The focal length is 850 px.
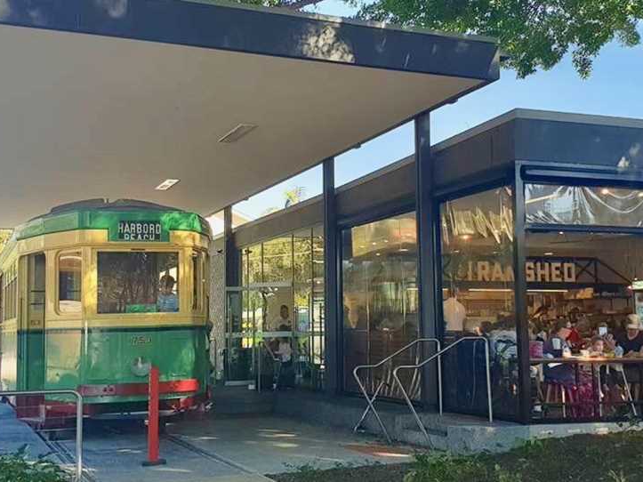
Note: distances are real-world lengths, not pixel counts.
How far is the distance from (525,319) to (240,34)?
4595mm

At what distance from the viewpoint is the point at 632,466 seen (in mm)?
7881

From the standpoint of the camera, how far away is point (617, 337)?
41.1ft

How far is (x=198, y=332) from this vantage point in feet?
40.0

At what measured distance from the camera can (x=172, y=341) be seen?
38.7 ft

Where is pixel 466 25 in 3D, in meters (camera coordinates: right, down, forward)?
(2.23, -3.31, 12.95)

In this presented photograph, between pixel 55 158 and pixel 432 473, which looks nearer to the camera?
pixel 432 473

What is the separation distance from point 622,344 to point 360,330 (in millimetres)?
4223

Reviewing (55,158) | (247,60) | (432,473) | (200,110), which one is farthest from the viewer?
(55,158)

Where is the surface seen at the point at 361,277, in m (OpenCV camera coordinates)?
(0.67, 0.62, 14.24)

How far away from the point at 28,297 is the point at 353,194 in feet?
17.6

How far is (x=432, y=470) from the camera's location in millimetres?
7761

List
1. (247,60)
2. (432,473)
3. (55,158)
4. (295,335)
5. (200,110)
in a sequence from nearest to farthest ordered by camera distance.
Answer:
(432,473)
(247,60)
(200,110)
(55,158)
(295,335)

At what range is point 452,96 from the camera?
36.4ft

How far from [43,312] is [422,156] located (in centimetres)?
578

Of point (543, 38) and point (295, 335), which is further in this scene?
point (295, 335)

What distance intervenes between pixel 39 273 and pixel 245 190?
6058 millimetres

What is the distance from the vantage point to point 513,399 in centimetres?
1007

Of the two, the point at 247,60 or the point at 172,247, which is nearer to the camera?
the point at 247,60

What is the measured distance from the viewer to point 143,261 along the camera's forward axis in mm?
11797

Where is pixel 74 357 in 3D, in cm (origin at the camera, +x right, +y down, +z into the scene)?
(-332, 156, 1146)

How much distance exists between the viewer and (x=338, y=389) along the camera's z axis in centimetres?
1430

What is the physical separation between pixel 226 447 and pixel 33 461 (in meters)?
2.50
